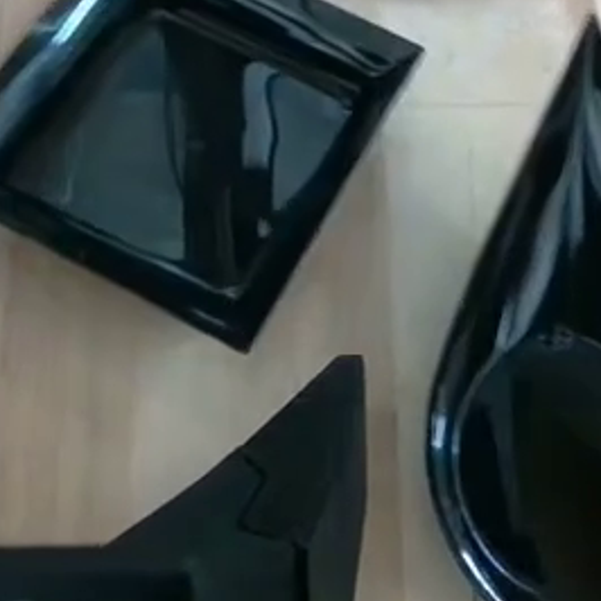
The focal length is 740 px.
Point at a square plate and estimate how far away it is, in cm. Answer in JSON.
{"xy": [154, 145], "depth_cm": 13.0}
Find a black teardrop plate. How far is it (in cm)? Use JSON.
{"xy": [586, 272], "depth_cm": 11.7}
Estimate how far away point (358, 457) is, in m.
0.088
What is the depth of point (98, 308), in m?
0.127
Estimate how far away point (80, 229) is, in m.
0.123
